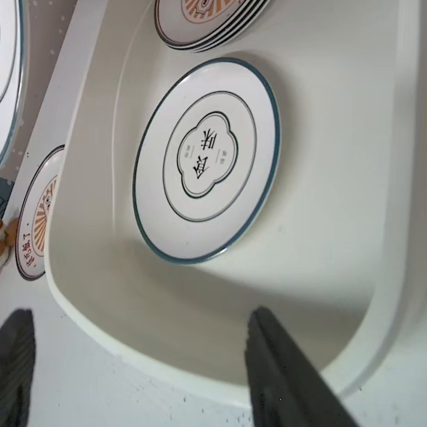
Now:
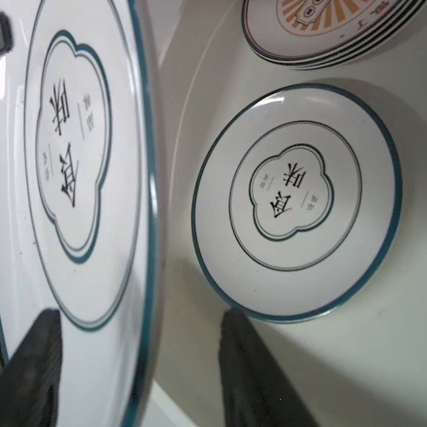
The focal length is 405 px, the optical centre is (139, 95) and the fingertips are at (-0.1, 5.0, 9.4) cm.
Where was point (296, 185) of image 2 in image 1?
[210, 147]
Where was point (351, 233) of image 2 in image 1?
[251, 174]
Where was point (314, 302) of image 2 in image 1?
[226, 238]
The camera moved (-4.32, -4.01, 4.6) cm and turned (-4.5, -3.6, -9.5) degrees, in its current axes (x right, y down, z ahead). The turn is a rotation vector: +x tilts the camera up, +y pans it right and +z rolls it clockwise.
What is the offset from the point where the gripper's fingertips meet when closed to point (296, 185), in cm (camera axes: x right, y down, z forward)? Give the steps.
Same point in image 1: (210, 147)
Lens distortion: small
Corrected for the turn = (210, 147) rotated by (4.5, 3.6, 9.5) degrees = (229, 129)
Disparity in x = 229 − 296 = -67 px
Pixels from centre = 229 − 139 = 90 px
Depth = (focal length × move right − pixels from centre × move ahead) ÷ disparity = (405 × (-4.32) − 90 × 4.6) ÷ (-67) = (-1749.6 − 414) ÷ (-67) = -2163.6 ÷ (-67) = 32.3 cm
Right of the camera ≈ 12.5 cm
Down from the camera ≈ 6.7 cm
Offset = (right, down, depth) − fingertips = (12.5, 6.7, 32.3) − (-0.1, 5.0, 9.4) = (12.6, 1.7, 22.9) cm
Between the fingers? no
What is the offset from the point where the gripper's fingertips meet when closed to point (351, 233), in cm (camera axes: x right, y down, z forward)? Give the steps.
Same point in image 1: (251, 174)
Lens distortion: small
Corrected for the turn = (251, 174) rotated by (4.5, 3.6, 9.5) degrees = (265, 162)
Disparity in x = 265 − 351 = -86 px
Pixels from centre = 265 − 139 = 126 px
Depth = (focal length × move right − pixels from centre × move ahead) ÷ disparity = (405 × (-4.32) − 126 × 4.6) ÷ (-86) = (-1749.6 − 579.6) ÷ (-86) = -2329.2 ÷ (-86) = 27.1 cm
Right of the camera ≈ 14.2 cm
Down from the camera ≈ 8.6 cm
Offset = (right, down, depth) − fingertips = (14.2, 8.6, 27.1) − (-0.1, 5.0, 9.4) = (14.3, 3.6, 17.7) cm
Between the fingers? no
